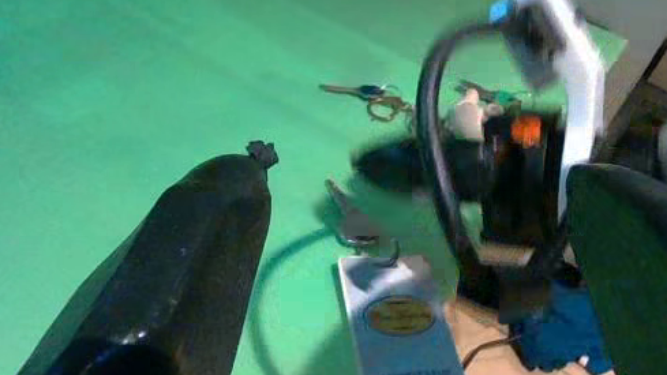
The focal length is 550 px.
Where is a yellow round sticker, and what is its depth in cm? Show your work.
Position in the image: (400, 314)
Opposite edges: (366, 315), (433, 315)
Apparent size = 433 − 366 = 67 px
Real size ≈ 3.4 cm
Distance from the camera = focal length × real size / apparent size = 550 × 3.4 / 67 = 27.9 cm
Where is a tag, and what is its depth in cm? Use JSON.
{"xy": [412, 372], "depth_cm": 25.0}
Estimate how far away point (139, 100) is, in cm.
35.6
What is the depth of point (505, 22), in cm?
19.3
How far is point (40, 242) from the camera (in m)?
0.261
